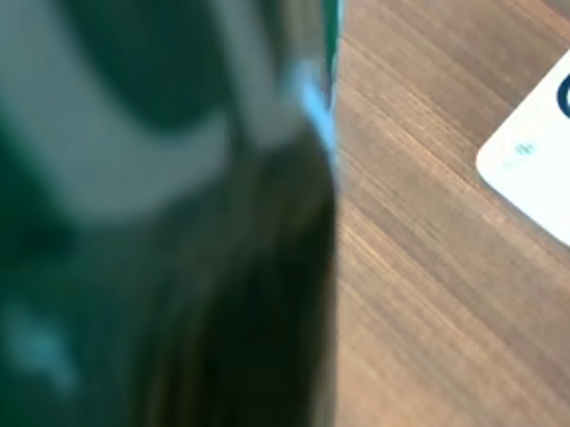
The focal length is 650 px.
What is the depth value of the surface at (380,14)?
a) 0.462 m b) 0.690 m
a
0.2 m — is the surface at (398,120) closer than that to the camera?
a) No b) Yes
a
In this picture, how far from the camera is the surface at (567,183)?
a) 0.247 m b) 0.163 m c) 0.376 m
c
